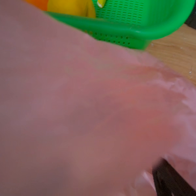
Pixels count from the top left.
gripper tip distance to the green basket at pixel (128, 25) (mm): 126
